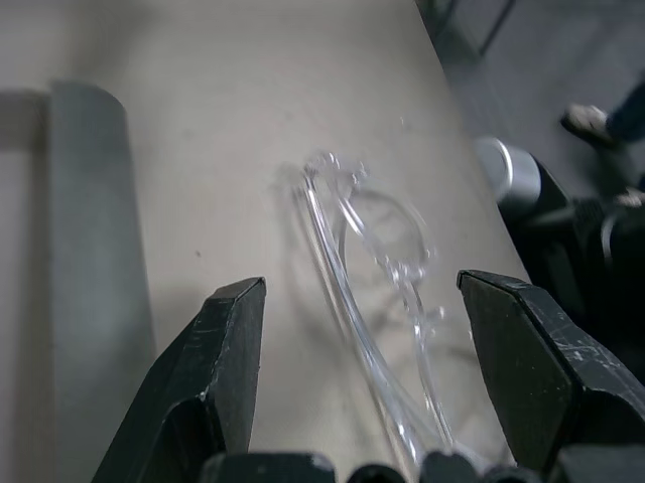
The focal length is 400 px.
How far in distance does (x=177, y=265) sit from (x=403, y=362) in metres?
0.088

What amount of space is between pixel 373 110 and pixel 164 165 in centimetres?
10.2

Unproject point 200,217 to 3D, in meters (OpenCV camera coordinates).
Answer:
(-0.046, -0.009, 0.148)

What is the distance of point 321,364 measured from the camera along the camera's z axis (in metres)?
0.135

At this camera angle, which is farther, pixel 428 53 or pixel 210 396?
pixel 428 53

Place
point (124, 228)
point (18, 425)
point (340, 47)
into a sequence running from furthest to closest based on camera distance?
1. point (340, 47)
2. point (124, 228)
3. point (18, 425)

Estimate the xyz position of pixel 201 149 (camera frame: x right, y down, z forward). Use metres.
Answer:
(-0.049, -0.038, 0.161)

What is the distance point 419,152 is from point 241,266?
0.101 meters

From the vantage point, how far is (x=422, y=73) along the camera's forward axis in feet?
0.695

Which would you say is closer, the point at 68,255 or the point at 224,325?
the point at 224,325

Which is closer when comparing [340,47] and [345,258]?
[345,258]

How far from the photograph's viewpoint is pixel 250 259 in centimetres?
14.6

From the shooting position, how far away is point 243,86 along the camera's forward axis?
179 millimetres

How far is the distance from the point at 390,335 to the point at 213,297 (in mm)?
83

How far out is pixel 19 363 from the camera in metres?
0.110

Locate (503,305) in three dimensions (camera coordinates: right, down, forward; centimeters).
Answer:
(3.8, 1.3, 8.4)

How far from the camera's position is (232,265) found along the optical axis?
14.3cm

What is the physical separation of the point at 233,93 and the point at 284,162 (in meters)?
0.041

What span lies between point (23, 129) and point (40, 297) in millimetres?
67

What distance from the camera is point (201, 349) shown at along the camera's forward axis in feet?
0.225

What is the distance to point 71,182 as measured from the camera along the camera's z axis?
0.435 ft

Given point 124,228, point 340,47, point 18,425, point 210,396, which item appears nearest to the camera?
point 210,396

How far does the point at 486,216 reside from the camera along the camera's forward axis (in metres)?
0.189
